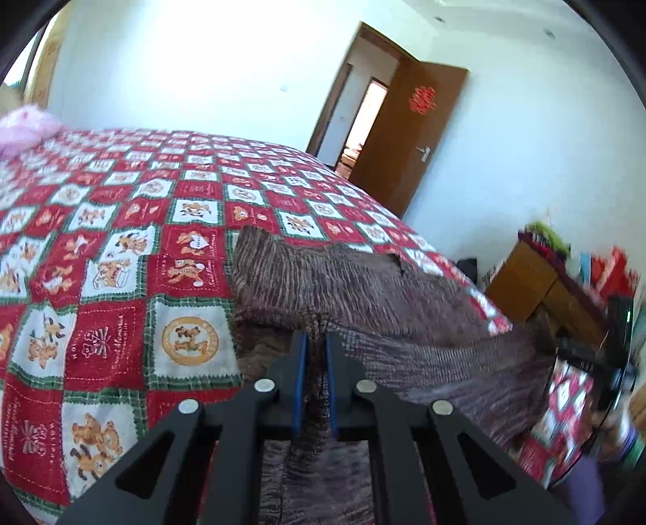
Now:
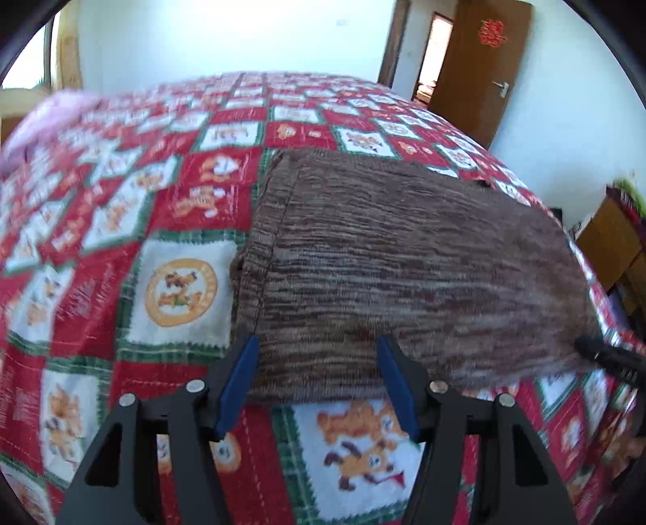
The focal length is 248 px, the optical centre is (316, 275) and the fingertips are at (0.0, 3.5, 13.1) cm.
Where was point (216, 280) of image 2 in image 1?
[215, 333]
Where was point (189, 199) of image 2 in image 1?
[176, 268]
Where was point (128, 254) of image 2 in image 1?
[135, 308]
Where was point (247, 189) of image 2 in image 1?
[220, 265]
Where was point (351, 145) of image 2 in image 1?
[290, 228]
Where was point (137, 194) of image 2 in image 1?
[127, 256]
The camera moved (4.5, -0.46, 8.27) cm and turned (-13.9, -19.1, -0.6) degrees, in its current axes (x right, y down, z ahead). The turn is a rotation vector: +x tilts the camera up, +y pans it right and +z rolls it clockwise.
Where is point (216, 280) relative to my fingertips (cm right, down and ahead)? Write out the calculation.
Match in image 1: (215, 333)
Lens distortion: small
With the camera's turn undone = (215, 333) rotated by (13.9, 19.1, 0.6) degrees = (304, 269)
Parallax in x = 304 - 216 = 88 px
Pixels from centre = 304 - 316 = -12 px
Depth = (focal length × move right - pixels from centre × move ahead) / parallax = (248 × 4.5 - (-12) × 8.27) / 88 = (1116 - (-99.24)) / 88 = 1215.24 / 88 = 13.8 cm
Right of the camera ≈ -6.0 cm
Down from the camera ≈ 0.3 cm
Offset = (right, down, depth) - fingertips = (-6.0, 0.3, 13.8) - (0.0, 3.5, 13.1) = (-6.0, -3.2, 0.7) cm
Between the fingers? no
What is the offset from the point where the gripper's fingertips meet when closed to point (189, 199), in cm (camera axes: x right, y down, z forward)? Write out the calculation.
Match in image 1: (176, 268)
Lens distortion: significant, but it mostly cancels in the depth
With the camera's turn undone = (176, 268) rotated by (13.9, 19.1, 0.6) degrees = (268, 209)
Parallax in x = 268 - 189 = 79 px
Pixels from centre = 268 - 316 = -48 px
Depth = (focal length × move right - pixels from centre × move ahead) / parallax = (248 × 4.5 - (-48) × 8.27) / 79 = (1116 - (-396.96)) / 79 = 1512.96 / 79 = 19.2 cm
Right of the camera ≈ -11.4 cm
Down from the camera ≈ -6.8 cm
Offset = (right, down, depth) - fingertips = (-11.4, -6.8, 19.2) - (0.0, 3.5, 13.1) = (-11.4, -10.3, 6.1) cm
Between the fingers? no
